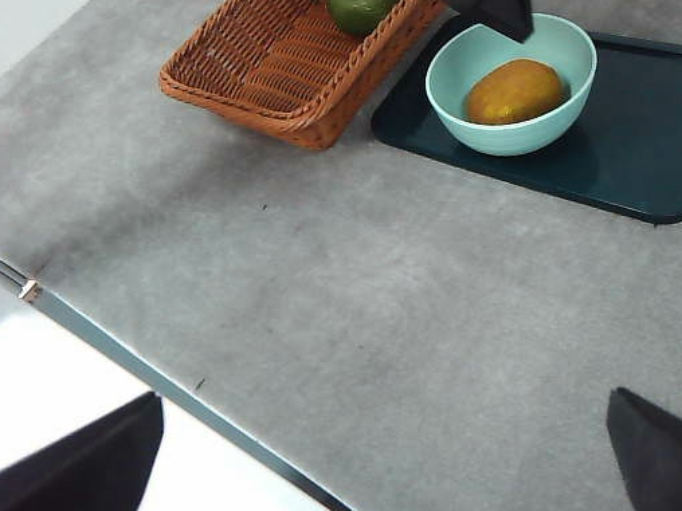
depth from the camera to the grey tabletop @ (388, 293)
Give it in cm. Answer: 42.7 centimeters.
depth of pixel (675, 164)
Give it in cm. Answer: 40.3 centimeters.
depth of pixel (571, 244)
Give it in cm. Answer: 40.1 centimeters.
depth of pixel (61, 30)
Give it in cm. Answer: 81.4 centimeters.
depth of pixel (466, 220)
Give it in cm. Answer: 44.1 centimeters.
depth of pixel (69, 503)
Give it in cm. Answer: 9.5 centimeters.
